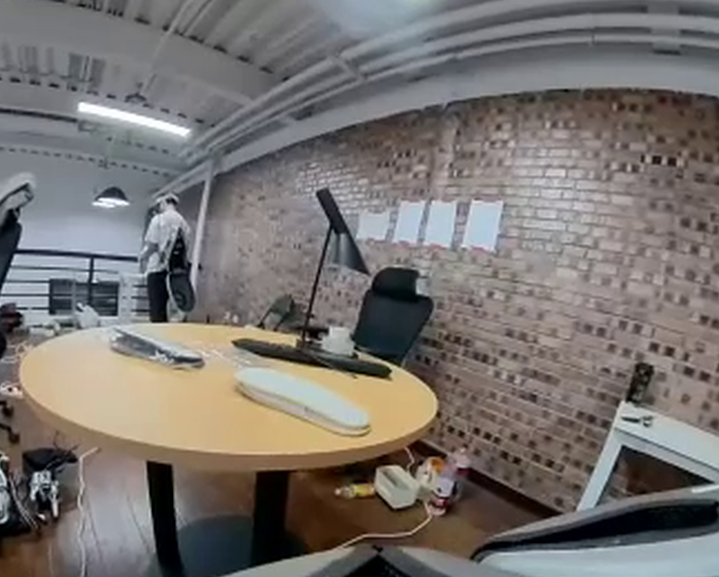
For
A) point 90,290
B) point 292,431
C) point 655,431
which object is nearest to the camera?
point 292,431

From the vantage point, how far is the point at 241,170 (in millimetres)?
4474

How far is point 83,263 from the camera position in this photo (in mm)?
4009

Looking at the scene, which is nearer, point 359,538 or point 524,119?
point 359,538

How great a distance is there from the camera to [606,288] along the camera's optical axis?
1445mm

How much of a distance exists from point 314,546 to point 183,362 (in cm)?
91.2

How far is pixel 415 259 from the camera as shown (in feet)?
7.507

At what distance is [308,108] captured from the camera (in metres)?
3.401

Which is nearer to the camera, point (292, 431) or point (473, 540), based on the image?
point (292, 431)

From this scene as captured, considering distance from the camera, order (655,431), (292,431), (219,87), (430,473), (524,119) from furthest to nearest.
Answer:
(219,87) → (524,119) → (430,473) → (655,431) → (292,431)

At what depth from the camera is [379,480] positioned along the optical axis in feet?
4.690

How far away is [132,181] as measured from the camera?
16.116 ft

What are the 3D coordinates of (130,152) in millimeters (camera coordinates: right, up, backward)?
(-3512, 2296, -4814)

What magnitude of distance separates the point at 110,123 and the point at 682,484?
6.324 meters

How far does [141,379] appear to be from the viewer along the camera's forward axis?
0.531 m

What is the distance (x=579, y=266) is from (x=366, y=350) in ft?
3.836

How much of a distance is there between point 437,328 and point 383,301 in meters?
0.398

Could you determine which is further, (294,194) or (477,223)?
(294,194)

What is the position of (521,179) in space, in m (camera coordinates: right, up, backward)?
(0.908, 0.660, -1.855)

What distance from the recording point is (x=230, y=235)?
441.7 centimetres

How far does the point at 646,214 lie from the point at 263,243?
11.112 ft

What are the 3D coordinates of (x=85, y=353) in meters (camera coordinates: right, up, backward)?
(-0.599, -0.105, -0.618)

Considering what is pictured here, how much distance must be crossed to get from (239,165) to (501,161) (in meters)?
3.661
